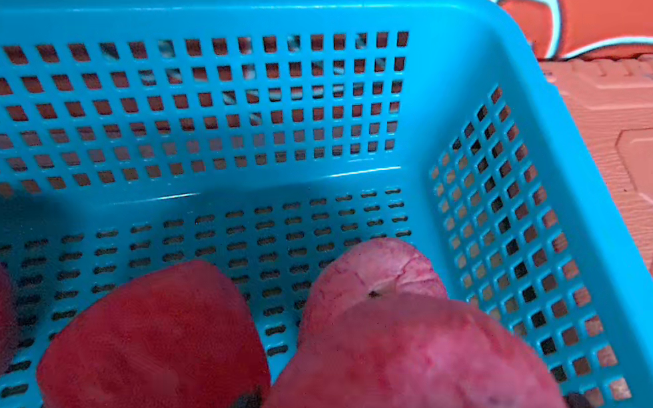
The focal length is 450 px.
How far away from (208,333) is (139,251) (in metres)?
0.098

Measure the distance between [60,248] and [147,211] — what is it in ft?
0.132

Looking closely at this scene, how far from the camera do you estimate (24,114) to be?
224mm

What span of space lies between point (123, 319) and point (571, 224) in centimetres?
16.4

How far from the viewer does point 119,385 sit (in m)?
0.163

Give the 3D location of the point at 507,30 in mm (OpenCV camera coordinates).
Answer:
(86, -78, 196)

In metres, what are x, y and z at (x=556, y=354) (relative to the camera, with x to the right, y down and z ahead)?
(0.095, 0.058, 0.174)

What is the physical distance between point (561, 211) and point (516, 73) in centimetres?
6.2

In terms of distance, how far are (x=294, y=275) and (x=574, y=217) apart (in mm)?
145

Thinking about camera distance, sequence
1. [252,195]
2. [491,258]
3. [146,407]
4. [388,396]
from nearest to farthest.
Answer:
1. [388,396]
2. [146,407]
3. [491,258]
4. [252,195]

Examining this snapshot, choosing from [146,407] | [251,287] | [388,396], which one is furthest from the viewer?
[251,287]

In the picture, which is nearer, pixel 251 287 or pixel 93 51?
pixel 93 51

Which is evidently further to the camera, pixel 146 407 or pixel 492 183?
pixel 492 183

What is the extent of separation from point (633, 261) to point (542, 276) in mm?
39

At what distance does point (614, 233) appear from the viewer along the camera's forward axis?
0.152 meters

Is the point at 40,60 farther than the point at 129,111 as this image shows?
No

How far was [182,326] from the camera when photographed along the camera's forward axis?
171mm

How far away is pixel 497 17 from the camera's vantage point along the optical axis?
0.653ft

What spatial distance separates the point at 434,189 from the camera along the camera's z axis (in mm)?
259

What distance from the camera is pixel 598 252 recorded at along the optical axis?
15.2cm

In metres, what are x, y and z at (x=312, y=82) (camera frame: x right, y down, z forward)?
(-0.005, -0.057, 0.224)

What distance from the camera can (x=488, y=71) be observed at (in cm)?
20.4

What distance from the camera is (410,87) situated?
0.234 m
